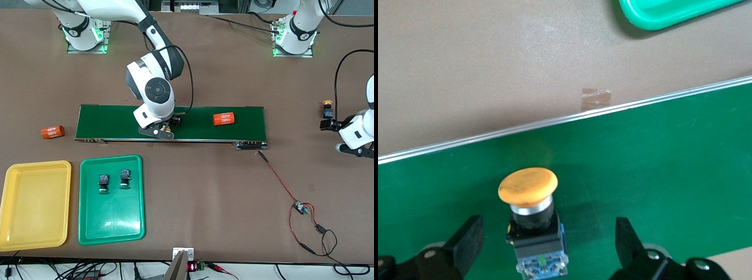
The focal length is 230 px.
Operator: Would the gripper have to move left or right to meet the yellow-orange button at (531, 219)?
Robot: Left.
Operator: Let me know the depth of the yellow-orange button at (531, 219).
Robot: 13.9 cm.
